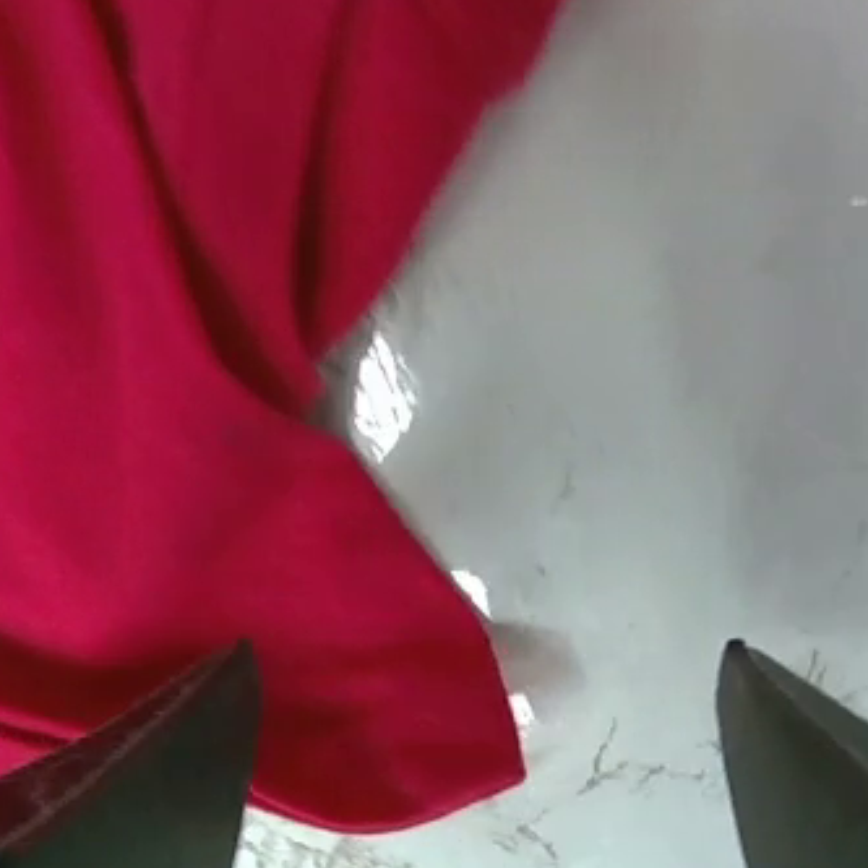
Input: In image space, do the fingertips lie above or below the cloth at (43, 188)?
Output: The fingertips appear below the cloth at (43, 188) in the photo.
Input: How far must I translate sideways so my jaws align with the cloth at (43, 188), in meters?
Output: My estimate is 0.07 meters to the left.
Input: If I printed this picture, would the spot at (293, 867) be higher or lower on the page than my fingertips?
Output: The spot at (293, 867) is lower in the picture.
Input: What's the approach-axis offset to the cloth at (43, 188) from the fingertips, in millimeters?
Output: About 56 millimeters, forward only.
